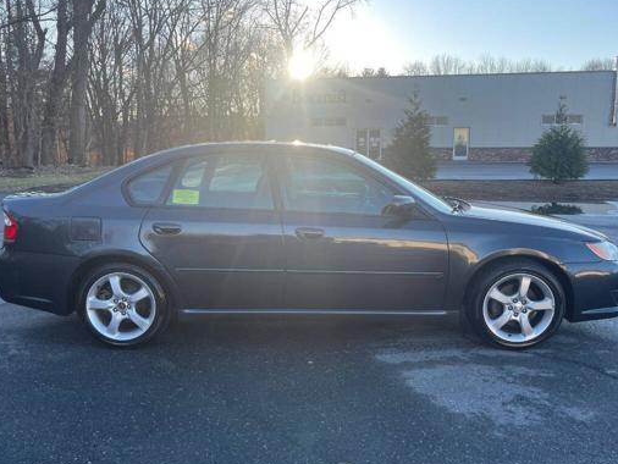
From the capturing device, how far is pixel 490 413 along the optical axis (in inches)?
137

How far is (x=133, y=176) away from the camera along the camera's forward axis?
4.56 meters

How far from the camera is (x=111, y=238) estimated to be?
437 cm

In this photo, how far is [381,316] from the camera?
447 cm

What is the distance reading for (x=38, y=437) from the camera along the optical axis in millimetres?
3131

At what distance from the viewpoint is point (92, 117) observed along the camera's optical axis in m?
44.2

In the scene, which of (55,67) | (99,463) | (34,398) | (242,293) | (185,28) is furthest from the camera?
(185,28)

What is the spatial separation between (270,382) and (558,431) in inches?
70.1

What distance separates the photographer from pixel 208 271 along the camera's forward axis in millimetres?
4382

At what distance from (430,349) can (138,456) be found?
93.8 inches

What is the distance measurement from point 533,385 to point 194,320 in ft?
8.18

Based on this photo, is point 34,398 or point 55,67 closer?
point 34,398

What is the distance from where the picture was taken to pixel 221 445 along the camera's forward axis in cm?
308

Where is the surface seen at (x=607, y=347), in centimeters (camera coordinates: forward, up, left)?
(462, -92, -238)

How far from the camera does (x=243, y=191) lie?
4.51 metres

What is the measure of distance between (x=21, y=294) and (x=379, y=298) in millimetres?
2808

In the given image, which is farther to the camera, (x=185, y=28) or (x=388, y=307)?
(x=185, y=28)

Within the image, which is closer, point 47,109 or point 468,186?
point 468,186

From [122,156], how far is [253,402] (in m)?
44.0

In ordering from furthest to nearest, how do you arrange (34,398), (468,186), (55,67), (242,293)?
(55,67), (468,186), (242,293), (34,398)

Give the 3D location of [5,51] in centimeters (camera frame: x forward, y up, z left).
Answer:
(2719, 839, 1414)

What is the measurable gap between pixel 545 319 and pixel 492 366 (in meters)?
0.66

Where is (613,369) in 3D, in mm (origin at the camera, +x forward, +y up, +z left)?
(4167, -990, -2194)
